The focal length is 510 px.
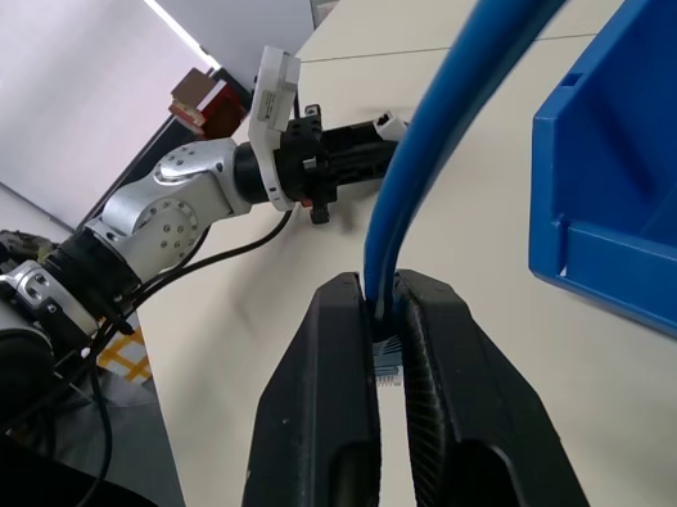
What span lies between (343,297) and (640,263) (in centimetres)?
12.9

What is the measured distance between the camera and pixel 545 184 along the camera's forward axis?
188 mm

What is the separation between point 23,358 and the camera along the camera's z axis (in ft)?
0.97

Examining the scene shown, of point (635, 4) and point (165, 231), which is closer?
point (635, 4)

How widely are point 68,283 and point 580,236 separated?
0.31m

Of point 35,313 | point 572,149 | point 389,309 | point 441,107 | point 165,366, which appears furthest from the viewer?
point 165,366

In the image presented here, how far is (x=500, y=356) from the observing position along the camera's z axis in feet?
0.23

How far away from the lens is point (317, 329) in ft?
0.24

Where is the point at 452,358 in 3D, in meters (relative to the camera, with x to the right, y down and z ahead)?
(0.015, 0.014, 0.069)

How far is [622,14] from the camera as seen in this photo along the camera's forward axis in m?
0.19

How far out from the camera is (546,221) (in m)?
0.19

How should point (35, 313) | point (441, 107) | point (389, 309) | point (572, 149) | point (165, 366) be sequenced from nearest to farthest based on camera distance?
point (441, 107) < point (389, 309) < point (572, 149) < point (35, 313) < point (165, 366)

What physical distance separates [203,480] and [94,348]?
4.86 inches

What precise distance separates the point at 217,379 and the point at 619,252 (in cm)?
33.6

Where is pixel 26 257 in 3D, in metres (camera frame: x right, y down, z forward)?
(-0.245, 0.003, 0.385)

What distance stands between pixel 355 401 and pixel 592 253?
0.15m

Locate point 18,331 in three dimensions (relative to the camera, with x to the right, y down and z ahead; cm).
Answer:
(-19.3, 4.7, 29.8)

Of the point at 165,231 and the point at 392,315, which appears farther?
the point at 165,231

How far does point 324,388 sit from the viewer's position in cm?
6.4

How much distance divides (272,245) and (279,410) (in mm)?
420

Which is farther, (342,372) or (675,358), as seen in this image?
(675,358)

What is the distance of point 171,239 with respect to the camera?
37.0cm

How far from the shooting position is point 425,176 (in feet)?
0.21
